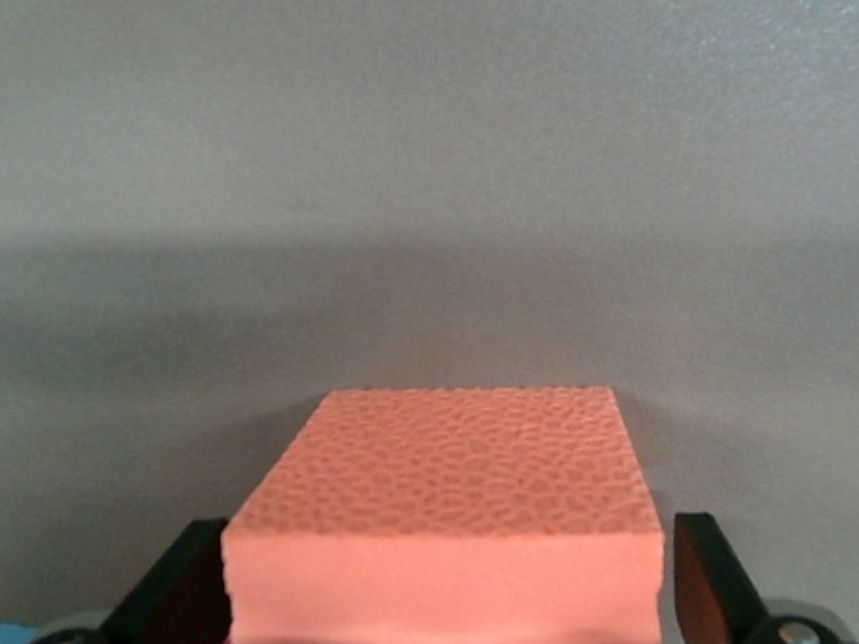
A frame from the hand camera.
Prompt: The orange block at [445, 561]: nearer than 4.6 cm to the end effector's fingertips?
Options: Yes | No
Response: No

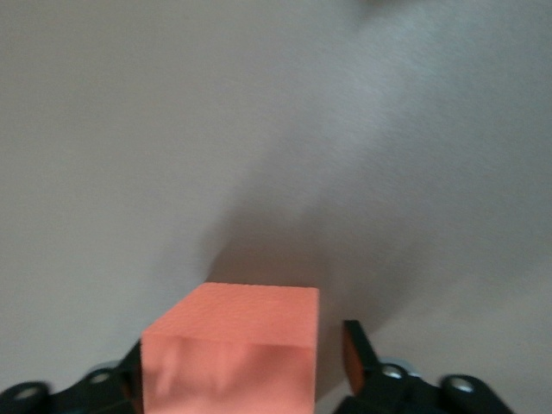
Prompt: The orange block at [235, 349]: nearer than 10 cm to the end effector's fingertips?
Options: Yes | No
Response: Yes

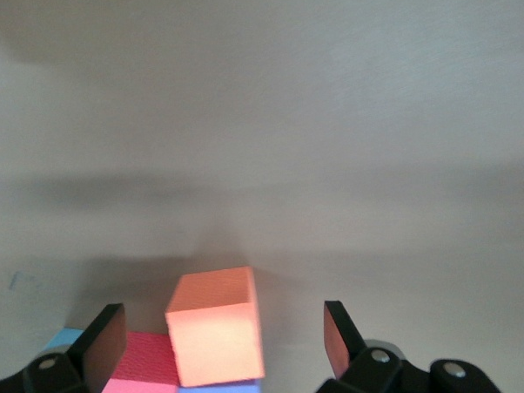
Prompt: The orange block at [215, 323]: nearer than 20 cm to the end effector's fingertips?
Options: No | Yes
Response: Yes

